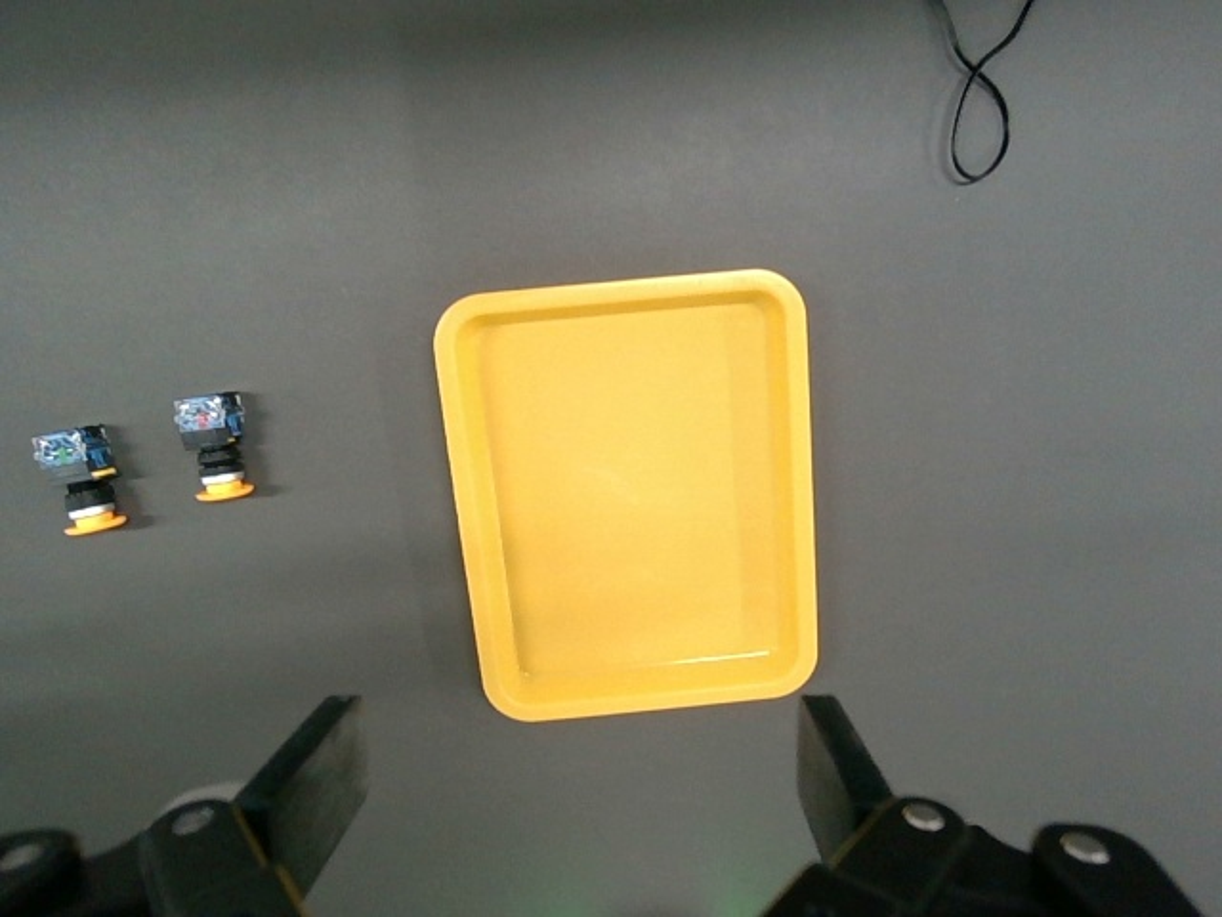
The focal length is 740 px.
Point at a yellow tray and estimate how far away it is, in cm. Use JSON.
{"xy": [631, 415], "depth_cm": 56.6}
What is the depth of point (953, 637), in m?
0.616
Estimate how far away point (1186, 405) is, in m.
0.578
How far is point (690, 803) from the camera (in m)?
0.642
